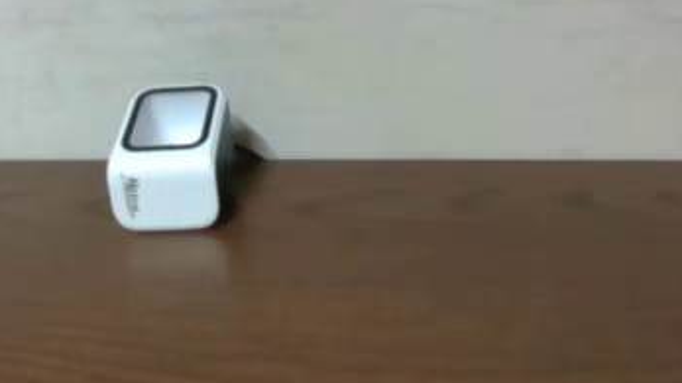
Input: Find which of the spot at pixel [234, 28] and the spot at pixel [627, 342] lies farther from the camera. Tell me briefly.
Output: Looks like the spot at pixel [234, 28].
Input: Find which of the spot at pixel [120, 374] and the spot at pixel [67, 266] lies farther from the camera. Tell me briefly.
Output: Looks like the spot at pixel [67, 266].
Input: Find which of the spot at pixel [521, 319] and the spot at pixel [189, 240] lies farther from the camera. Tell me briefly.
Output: Looks like the spot at pixel [189, 240].
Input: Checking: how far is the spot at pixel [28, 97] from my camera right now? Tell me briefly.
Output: That's 65.9 centimetres.
